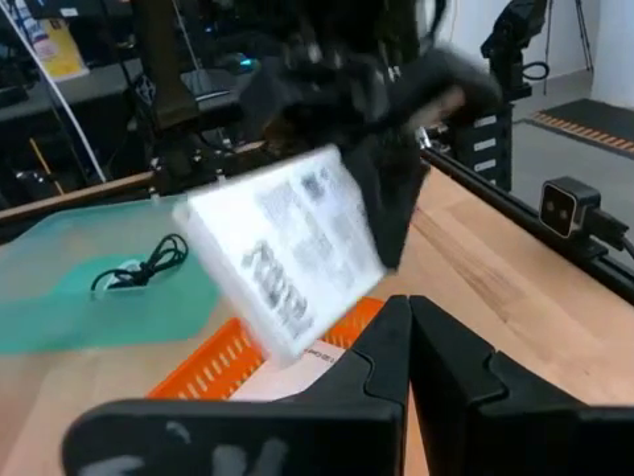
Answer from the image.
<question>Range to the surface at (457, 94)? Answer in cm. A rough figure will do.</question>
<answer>Approximately 23 cm.</answer>
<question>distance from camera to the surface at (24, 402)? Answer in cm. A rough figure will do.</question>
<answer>Approximately 38 cm.</answer>
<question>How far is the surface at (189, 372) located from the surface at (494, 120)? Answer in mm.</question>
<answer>Approximately 714 mm.</answer>
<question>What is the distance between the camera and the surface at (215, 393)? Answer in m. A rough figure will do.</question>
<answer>Approximately 0.29 m.</answer>
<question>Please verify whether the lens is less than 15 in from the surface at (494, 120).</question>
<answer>No.</answer>
